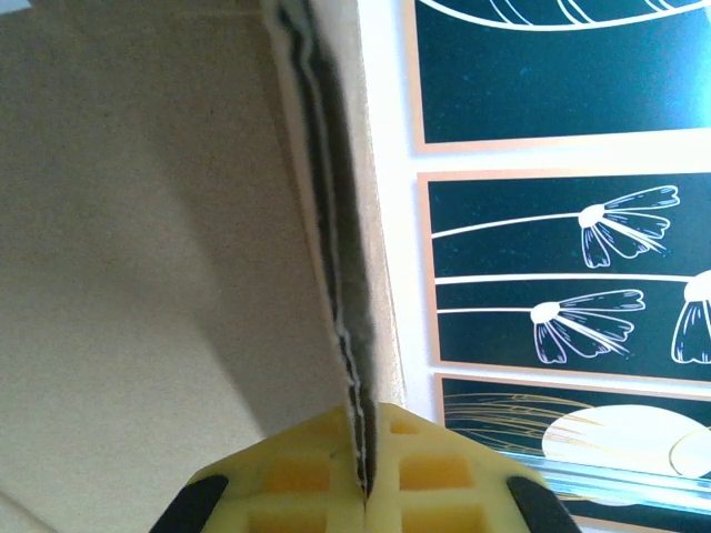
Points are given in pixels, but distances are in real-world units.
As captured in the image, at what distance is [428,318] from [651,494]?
1.699 feet

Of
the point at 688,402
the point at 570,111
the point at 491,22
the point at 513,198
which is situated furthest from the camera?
the point at 688,402

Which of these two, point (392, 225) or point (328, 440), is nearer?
point (328, 440)

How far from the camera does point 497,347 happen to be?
0.61 metres

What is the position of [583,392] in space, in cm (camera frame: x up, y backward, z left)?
(-17.9, -63.4, -33.5)

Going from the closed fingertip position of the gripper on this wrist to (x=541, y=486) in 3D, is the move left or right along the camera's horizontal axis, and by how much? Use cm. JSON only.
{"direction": "right", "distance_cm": 2.6}

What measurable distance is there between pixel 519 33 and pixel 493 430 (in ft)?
2.05

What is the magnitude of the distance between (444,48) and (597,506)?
76.9 centimetres

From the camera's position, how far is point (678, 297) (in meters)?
0.49

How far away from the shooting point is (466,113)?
0.41 metres

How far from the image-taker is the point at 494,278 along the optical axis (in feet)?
1.75

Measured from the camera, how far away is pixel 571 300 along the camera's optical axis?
527mm

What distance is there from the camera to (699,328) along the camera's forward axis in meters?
0.51

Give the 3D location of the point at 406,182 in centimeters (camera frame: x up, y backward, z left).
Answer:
(9.2, -46.9, -5.6)

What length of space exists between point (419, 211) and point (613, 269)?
226 mm

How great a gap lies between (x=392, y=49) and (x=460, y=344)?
40.3cm

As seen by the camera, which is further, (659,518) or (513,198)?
(659,518)

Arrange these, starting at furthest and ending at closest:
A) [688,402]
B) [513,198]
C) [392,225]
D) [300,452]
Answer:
1. [688,402]
2. [392,225]
3. [513,198]
4. [300,452]

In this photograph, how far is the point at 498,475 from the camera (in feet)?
0.21

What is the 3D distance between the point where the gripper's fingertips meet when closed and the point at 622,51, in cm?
39.2

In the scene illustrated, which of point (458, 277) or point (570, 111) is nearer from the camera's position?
point (570, 111)

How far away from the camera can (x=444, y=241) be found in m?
0.51

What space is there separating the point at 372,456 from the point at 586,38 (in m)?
0.40

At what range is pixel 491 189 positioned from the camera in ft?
1.49

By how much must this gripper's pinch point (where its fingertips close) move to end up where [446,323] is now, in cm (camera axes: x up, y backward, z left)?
(-4.1, -50.9, -12.6)

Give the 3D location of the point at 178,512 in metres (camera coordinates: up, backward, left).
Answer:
(-0.032, -0.058, 0.023)

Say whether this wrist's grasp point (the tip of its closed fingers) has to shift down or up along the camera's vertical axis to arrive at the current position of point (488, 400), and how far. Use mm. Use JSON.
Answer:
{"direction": "down", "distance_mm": 176}
